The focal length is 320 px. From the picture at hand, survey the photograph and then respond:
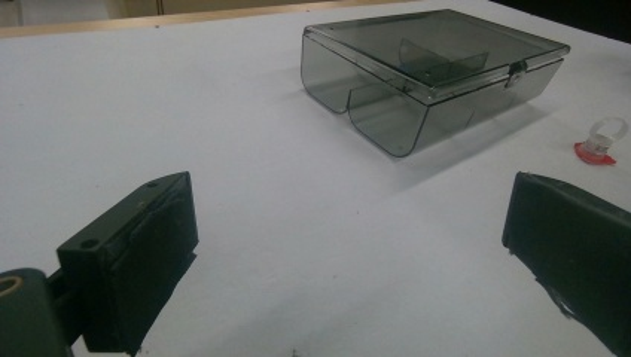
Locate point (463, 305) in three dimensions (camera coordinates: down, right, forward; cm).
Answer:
(5.5, 6.4, 13.9)

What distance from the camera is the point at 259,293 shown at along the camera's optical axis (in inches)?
5.32

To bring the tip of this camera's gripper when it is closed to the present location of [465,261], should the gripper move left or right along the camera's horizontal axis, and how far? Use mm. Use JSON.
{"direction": "right", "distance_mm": 63}

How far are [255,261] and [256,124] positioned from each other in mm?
115

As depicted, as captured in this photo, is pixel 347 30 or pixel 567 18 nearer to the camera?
pixel 347 30

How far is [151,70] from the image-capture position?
0.28 metres

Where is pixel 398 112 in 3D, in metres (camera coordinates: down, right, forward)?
(-0.043, 0.053, 0.206)

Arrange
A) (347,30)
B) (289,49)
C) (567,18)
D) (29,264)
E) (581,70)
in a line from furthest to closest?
(567,18), (581,70), (289,49), (347,30), (29,264)

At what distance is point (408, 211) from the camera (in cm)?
17.9

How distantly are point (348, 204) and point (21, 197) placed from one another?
166 millimetres

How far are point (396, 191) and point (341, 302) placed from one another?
8.0cm

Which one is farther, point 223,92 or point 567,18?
point 567,18

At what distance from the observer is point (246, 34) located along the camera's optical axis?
0.36 metres

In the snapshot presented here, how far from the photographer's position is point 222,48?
329mm

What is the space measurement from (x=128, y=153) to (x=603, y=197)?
29.9cm

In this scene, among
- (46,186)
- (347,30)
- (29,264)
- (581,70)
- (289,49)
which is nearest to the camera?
(29,264)

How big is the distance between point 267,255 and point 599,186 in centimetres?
22.3

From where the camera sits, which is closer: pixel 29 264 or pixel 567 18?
pixel 29 264

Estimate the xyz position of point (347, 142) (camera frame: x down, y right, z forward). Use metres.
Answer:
(-0.026, 0.022, 0.225)

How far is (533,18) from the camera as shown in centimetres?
54.9

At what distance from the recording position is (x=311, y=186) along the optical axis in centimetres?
18.7

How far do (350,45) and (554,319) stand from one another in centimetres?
19.0

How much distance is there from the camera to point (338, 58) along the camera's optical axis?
226 mm

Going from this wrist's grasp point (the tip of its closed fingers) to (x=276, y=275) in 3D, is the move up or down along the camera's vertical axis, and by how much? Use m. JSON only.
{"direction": "down", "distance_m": 0.041}

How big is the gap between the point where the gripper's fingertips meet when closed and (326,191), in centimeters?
7.4

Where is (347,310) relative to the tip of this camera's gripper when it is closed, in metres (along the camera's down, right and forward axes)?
(0.052, 0.003, 0.022)

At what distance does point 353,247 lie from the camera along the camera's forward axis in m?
0.16
